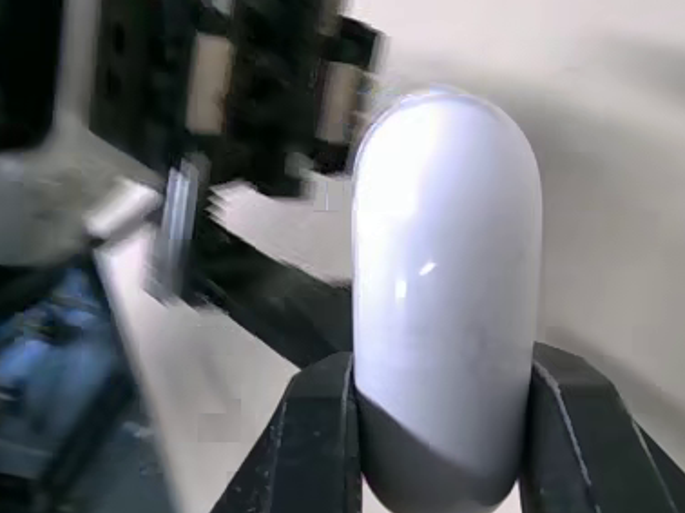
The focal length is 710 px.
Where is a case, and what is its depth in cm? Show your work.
Position in the image: (444, 280)
Edge pixels: (353, 309), (537, 311)
Size in the image = √((537 − 353)² + (311 − 309)²) = 184 px
Actual size ≈ 2.1 cm
Depth = focal length × actual size ÷ size in the image = 710 × 2.1 ÷ 184 = 8.1 cm
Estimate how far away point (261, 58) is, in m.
0.15
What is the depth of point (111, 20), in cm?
13.8
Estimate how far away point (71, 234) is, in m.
0.27
